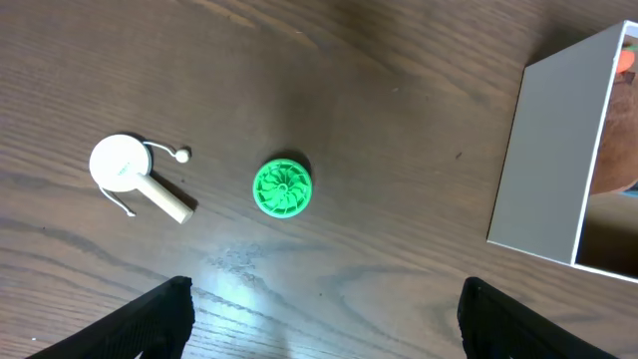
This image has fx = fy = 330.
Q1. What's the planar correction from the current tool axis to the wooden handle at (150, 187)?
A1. You'd move 5.9 in left and 2.3 in down.

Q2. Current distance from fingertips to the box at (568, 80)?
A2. My estimate: 11.9 in.

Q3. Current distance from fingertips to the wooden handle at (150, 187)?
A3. My estimate: 9.5 in.

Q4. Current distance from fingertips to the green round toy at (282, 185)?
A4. My estimate: 7.6 in.

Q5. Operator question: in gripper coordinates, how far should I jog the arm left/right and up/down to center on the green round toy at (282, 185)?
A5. Move 1.3 in left and 2.2 in down.

